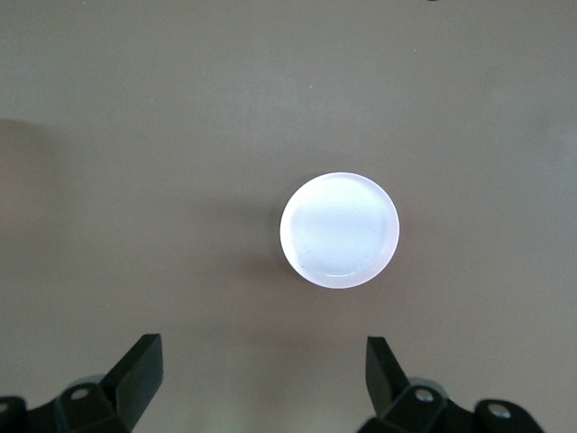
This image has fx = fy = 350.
Is the tool tip left of the empty pale pink plate seen at column 340, row 231? Answer yes or no. Yes.
What's the approach distance from the fingertips to the empty pale pink plate seen at column 340, row 231? Give it in m. Roughly is fine. 0.39 m.
